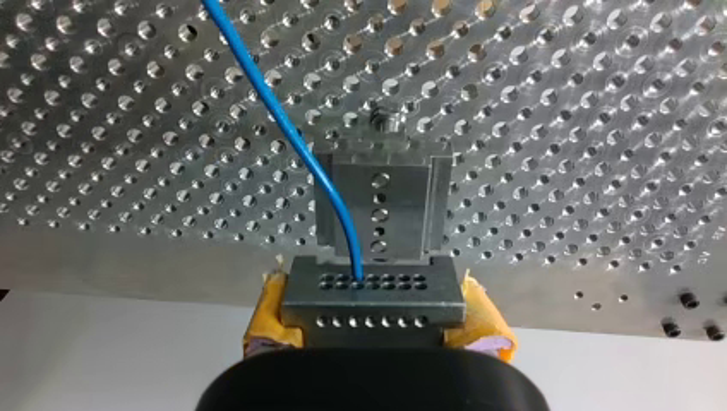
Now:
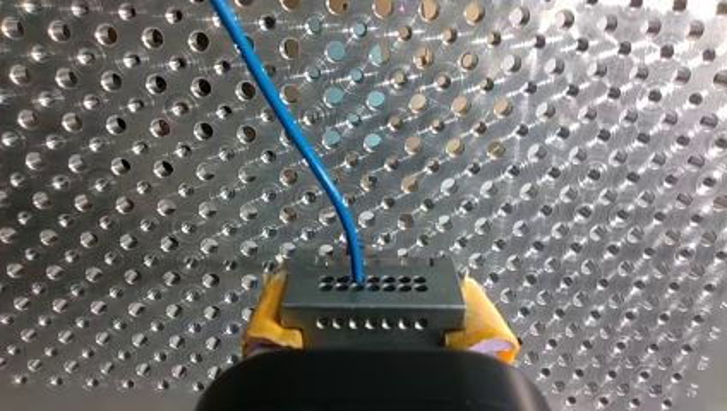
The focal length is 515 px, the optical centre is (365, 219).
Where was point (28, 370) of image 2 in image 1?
[88, 219]
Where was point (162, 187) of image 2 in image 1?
[188, 52]
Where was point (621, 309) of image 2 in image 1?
[643, 180]
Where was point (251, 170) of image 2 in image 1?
[273, 34]
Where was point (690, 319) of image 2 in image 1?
[713, 191]
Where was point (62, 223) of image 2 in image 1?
[100, 87]
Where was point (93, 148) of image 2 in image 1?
[119, 11]
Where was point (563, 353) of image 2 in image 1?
[579, 219]
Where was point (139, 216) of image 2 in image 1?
[170, 81]
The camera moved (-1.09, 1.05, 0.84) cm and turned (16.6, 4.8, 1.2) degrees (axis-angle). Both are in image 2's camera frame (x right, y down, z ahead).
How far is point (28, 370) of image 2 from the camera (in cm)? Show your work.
Match in image 1: (88, 219)
Lens distortion: small
Without the rotation = (88, 219) rotated by (-16.6, -4.8, -1.2) degrees = (16, 384)
Parallax in y = 384 − 370 = 14 px
Pixels from centre = 384 − 219 = 165 px
Depth = (focal length × move down − pixels from centre × move ahead) ÷ parallax = (515 × 1.05 − 165 × 0.84) ÷ 14 = (540.75 − 138.6) ÷ 14 = 402.15 ÷ 14 = 28.7 cm
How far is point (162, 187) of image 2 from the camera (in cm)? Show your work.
Match in image 1: (188, 52)
Lens distortion: small
Without the rotation = (188, 52) rotated by (-16.6, -4.8, -1.2) degrees = (146, 208)
Parallax in y = 208 − 187 = 21 px
Pixels from centre = 208 − 219 = -11 px
Depth = (focal length × move down − pixels from centre × move ahead) ÷ parallax = (515 × 1.05 − (-11) × 0.84) ÷ 21 = (540.75 − (-9.24)) ÷ 21 = 549.99 ÷ 21 = 26.2 cm
